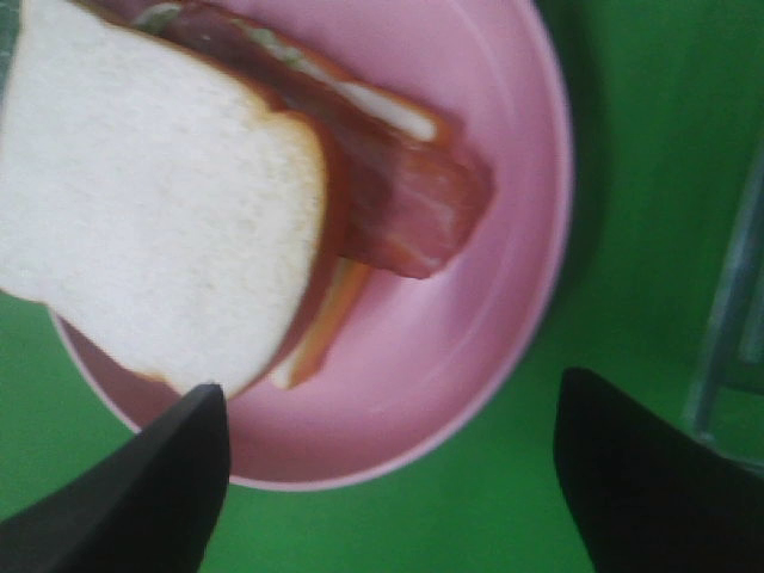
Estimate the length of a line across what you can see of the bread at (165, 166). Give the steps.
Real size ≈ 10.2 cm
Edges: (89, 338), (211, 63)
Size in the image = sqrt((211 - 89)^2 + (338 - 63)^2) = 301 px
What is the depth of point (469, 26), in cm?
18.6
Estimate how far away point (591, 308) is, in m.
0.194
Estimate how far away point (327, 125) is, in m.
0.183
